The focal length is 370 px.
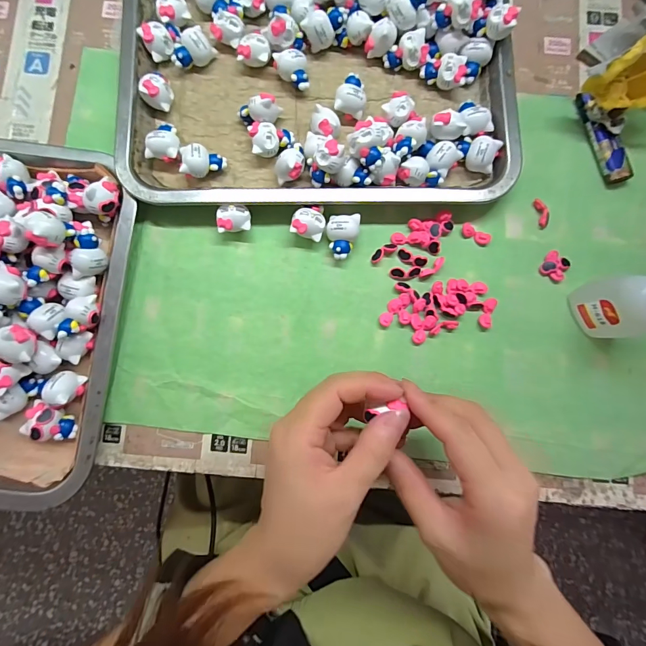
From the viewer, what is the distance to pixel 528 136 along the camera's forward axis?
0.311 metres

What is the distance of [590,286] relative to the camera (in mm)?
281

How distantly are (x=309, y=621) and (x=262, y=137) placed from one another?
36.5 centimetres

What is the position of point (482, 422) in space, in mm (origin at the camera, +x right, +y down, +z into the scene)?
(84, 52, 201)

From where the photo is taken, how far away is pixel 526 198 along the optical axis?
305 millimetres

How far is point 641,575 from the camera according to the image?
3.465 feet

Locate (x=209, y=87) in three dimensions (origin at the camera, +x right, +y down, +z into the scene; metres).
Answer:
(-0.095, -0.197, 0.297)

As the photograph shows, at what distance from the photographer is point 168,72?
300mm

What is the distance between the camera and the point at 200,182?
29.0 centimetres

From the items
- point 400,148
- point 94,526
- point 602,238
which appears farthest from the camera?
point 94,526

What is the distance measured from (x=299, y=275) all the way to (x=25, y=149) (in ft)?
0.753

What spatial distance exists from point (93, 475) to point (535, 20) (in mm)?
1241

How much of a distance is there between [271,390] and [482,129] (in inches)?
10.31

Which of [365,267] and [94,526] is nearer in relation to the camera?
[365,267]

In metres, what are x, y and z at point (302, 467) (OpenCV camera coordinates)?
(-0.011, 0.072, 0.189)

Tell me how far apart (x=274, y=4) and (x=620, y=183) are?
1.057 feet

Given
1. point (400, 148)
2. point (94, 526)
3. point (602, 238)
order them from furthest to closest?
point (94, 526) → point (602, 238) → point (400, 148)

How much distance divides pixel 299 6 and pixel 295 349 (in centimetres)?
27.3

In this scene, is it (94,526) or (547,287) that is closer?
(547,287)

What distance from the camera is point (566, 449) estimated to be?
28.9 cm

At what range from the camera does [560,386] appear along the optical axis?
29.5cm

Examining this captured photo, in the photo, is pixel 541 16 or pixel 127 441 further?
pixel 541 16

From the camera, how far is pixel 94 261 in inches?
10.18
